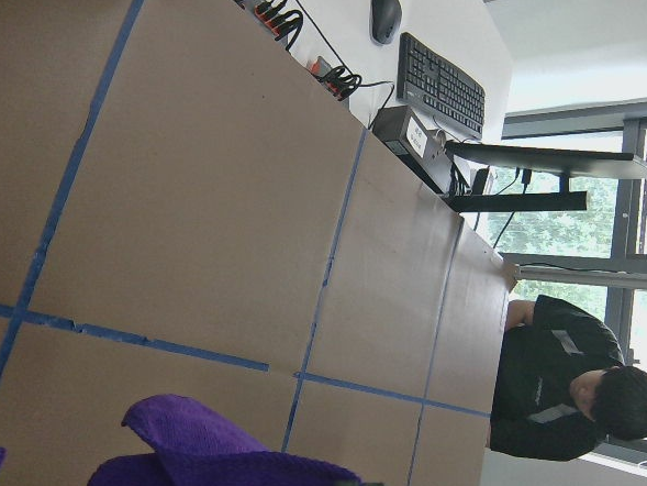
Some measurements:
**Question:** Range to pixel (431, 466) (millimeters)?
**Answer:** In this image, the depth of pixel (431, 466) is roughly 1069 mm.

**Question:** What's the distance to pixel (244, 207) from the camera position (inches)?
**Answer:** From the viewpoint of this photo, pixel (244, 207) is 24.7 in away.

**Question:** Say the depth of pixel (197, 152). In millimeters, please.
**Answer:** Pixel (197, 152) appears at a camera distance of 568 mm.

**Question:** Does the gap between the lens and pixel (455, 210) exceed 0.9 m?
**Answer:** yes

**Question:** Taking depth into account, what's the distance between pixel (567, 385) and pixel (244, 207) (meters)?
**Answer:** Taking depth into account, pixel (567, 385) and pixel (244, 207) are 1.223 m apart.

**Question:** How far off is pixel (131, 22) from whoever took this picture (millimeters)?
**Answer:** Pixel (131, 22) appears at a camera distance of 499 mm.

